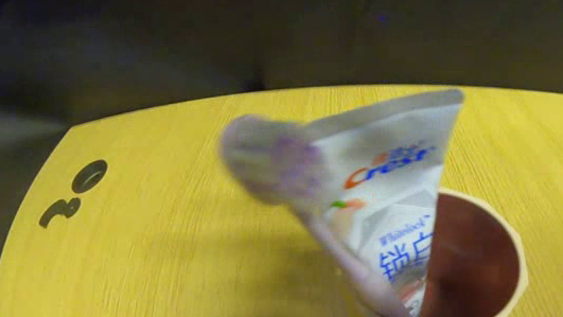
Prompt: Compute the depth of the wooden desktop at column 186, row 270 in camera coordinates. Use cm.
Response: 23.3 centimeters.

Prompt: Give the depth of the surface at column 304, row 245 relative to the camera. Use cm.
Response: 23.4 centimeters.

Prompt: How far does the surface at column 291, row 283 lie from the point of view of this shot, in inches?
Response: 8.2 inches.

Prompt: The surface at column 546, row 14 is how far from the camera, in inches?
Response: 10.4 inches.

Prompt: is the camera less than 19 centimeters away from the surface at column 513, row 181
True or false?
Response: False.

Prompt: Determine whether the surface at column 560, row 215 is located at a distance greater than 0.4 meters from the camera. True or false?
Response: False.

